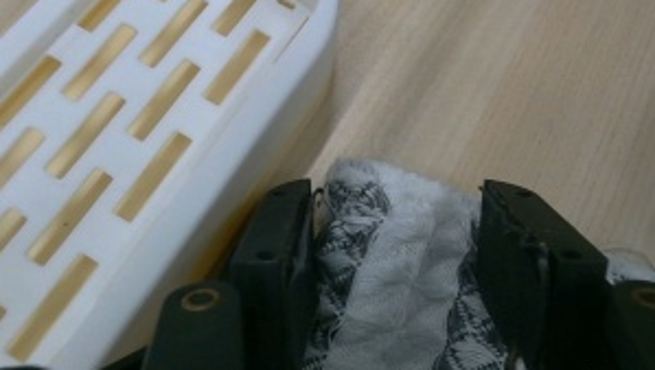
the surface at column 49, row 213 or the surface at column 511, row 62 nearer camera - The surface at column 49, row 213
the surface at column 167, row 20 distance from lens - 115 mm
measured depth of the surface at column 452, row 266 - 104 mm
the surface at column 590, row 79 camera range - 127 mm
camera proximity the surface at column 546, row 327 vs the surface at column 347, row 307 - The surface at column 546, row 327
